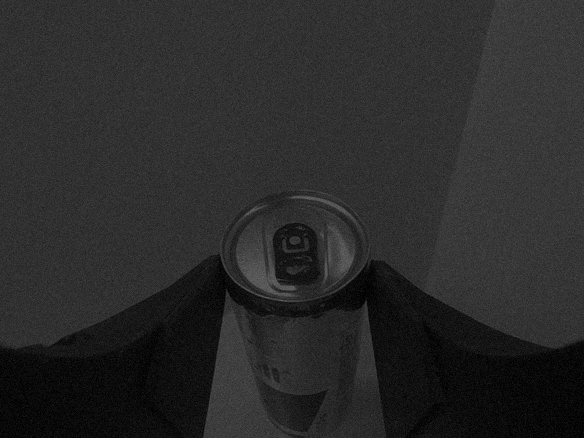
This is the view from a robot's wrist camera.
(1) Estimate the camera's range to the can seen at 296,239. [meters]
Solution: 0.132 metres
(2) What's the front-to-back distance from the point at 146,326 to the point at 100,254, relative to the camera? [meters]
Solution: 0.384 metres
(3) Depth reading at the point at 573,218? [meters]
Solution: 0.296 metres
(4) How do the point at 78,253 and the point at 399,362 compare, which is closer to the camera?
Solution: the point at 399,362
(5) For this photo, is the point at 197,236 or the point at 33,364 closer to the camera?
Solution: the point at 33,364
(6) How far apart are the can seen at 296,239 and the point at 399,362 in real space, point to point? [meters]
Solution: 0.051 metres
